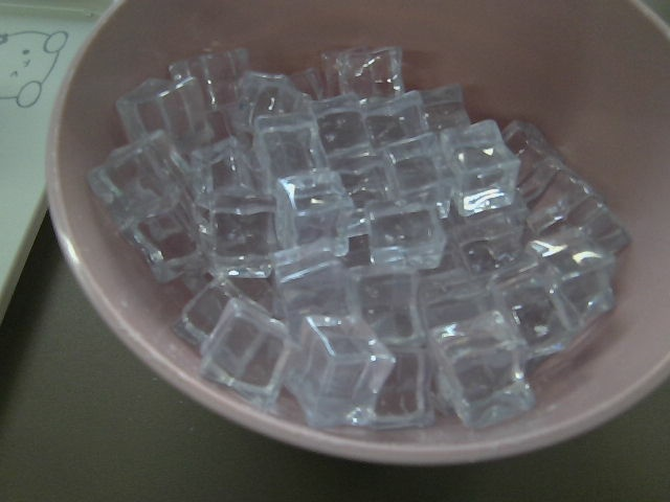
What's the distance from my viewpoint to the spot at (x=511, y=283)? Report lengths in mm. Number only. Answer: 154
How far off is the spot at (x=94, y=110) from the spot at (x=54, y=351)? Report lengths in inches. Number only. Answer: 4.4
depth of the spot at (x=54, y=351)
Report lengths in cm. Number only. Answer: 20.5
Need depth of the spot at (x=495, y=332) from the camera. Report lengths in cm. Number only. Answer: 14.1
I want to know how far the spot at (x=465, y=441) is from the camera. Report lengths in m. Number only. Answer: 0.107
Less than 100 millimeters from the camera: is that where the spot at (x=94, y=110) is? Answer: no
